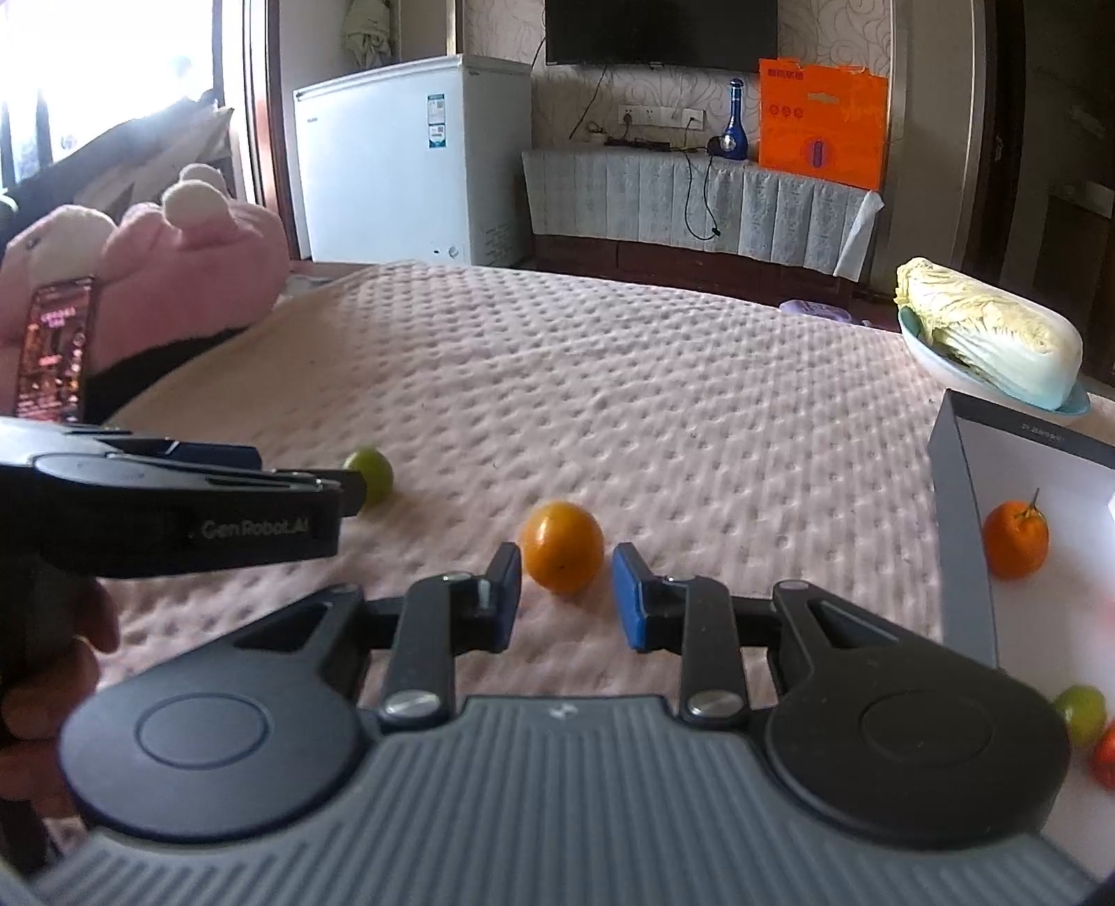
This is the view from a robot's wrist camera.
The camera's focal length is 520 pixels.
> The orange fruit @ (559,539) width?
3.3 centimeters
> Camera distance of the orange fruit @ (559,539)?
19.0 centimeters
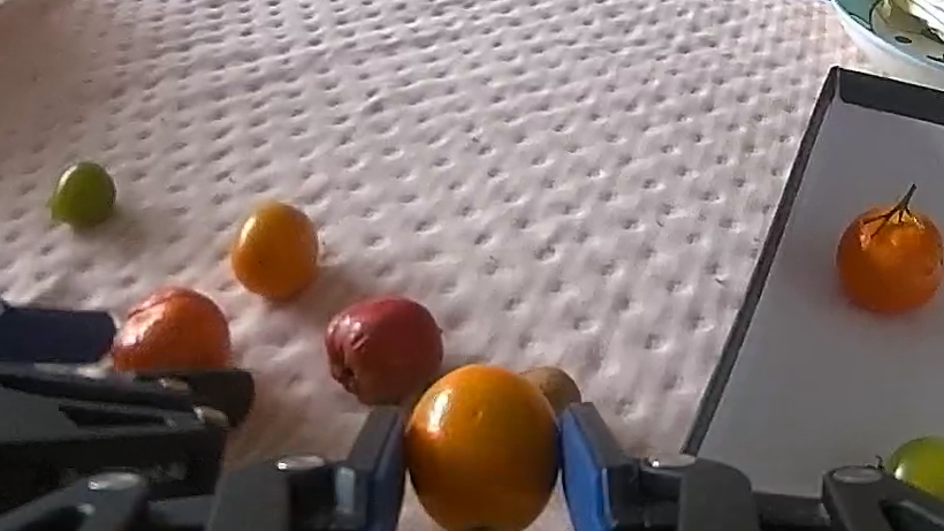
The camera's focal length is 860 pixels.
> The orange round fruit @ (275,243) width?
3.1 centimeters
> Camera distance of the smooth orange fruit @ (173,326)?
25.3 centimeters
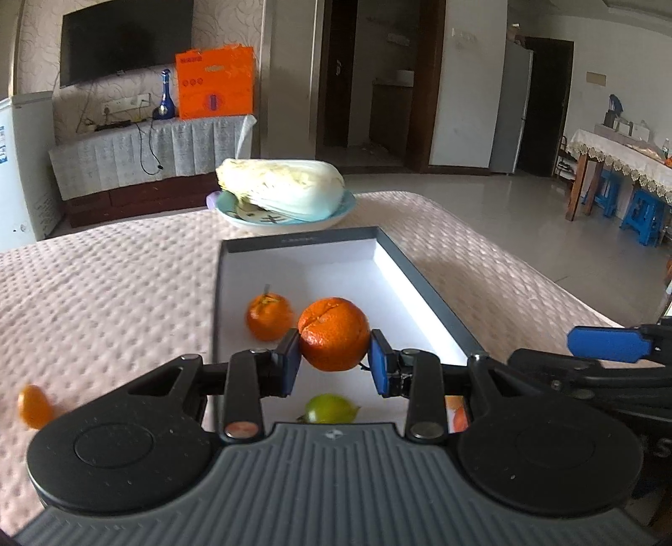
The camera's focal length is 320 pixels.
> The orange @ (334,330) width?
3.2 centimeters
> Camera distance of the orange @ (334,330)?
14.1 centimeters
